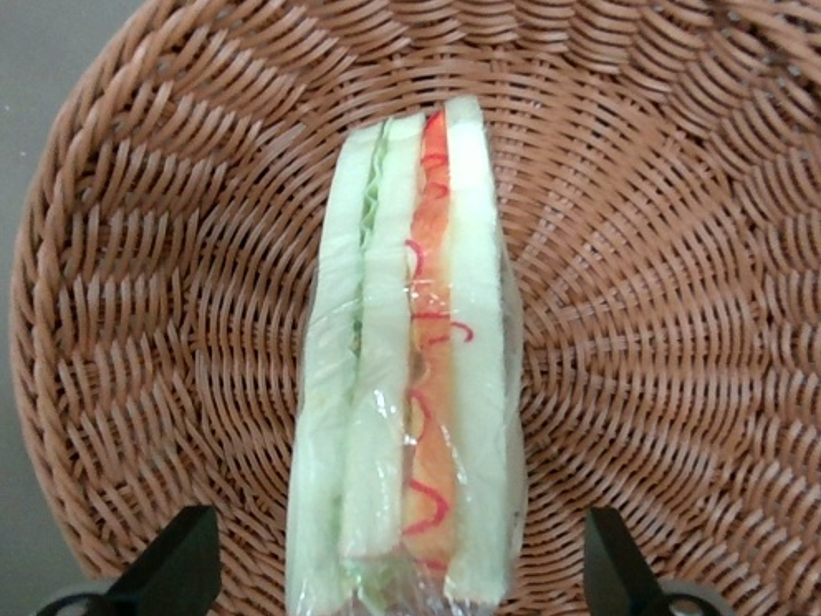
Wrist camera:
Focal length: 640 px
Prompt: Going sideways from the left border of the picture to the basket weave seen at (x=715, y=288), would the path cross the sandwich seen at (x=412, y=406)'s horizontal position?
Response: yes

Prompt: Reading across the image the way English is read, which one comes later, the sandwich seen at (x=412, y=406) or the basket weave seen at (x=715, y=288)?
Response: the basket weave

